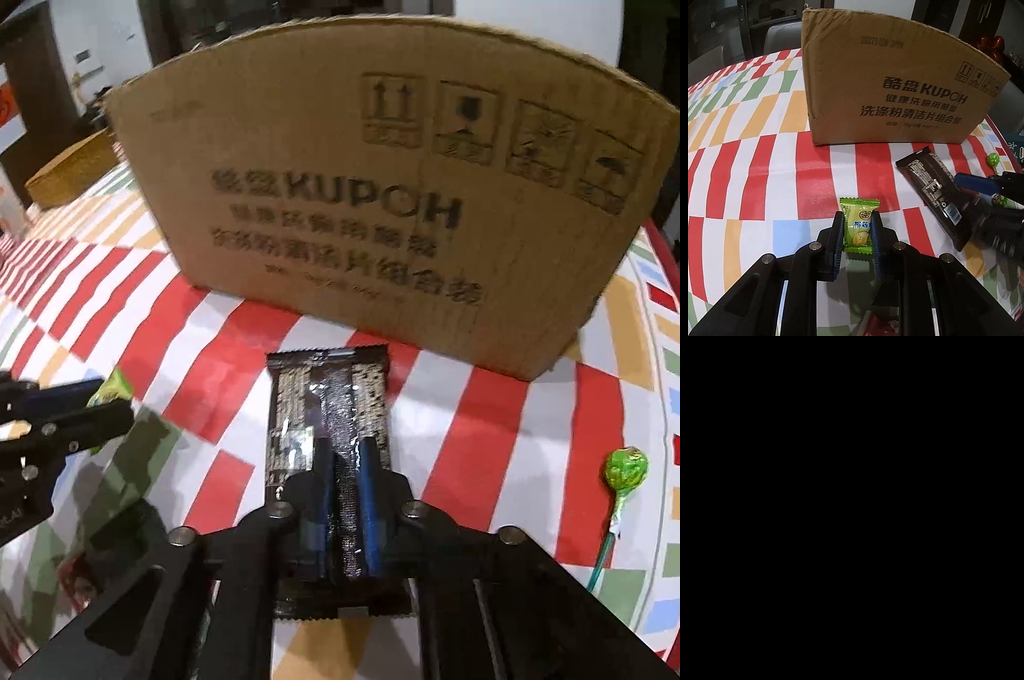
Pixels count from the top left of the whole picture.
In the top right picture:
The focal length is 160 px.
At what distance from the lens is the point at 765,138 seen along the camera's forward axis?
0.192 meters

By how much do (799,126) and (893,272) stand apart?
0.668 feet

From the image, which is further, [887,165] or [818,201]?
[887,165]

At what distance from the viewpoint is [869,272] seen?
0.123 m

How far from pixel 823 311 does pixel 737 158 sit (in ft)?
0.684

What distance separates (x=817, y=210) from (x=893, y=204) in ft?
0.258

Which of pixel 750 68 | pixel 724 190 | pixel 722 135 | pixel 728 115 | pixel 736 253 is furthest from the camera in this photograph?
pixel 750 68

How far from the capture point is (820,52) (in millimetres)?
92

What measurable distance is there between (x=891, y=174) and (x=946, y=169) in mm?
72

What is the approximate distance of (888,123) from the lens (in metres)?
0.170

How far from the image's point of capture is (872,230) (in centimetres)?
9.8

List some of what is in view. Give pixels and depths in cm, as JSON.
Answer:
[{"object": "small green candy packet", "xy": [859, 222], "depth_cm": 10.8}, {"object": "checked tablecloth", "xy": [756, 167], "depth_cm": 16.7}]

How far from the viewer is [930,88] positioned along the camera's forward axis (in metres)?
0.128

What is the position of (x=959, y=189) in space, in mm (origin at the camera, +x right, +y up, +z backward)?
(123, -24, -160)

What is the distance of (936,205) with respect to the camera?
0.504 feet

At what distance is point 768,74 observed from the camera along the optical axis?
298 millimetres

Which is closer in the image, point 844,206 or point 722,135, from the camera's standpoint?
point 844,206

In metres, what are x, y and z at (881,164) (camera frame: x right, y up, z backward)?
(0.030, 0.004, -0.186)
